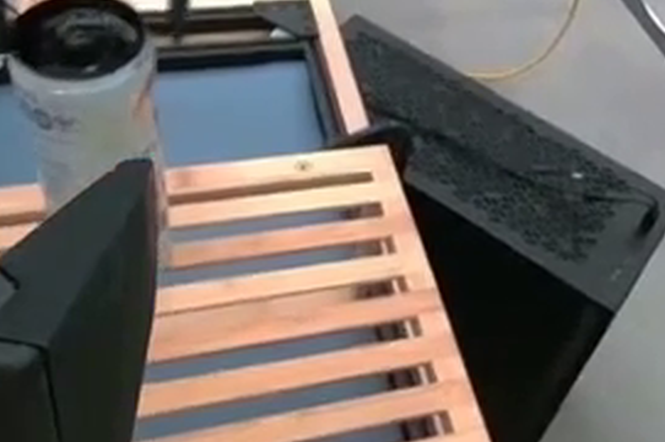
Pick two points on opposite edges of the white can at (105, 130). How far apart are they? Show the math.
Real span ~ 5.3 cm
Opposite edges: (34, 137), (159, 126)
Span in the image = sqrt((159 - 34)**2 + (137 - 126)**2) = 125 px
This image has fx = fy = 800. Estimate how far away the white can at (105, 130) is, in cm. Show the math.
Depth = focal length * real span / span in the image = 800 * 5.3 / 125 = 33.9 cm
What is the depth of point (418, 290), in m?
0.444
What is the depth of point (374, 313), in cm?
43.2
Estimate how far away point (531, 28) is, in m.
2.307
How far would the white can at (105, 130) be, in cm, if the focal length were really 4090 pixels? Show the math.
Depth = focal length * real span / span in the image = 4090 * 5.3 / 125 = 173.4 cm
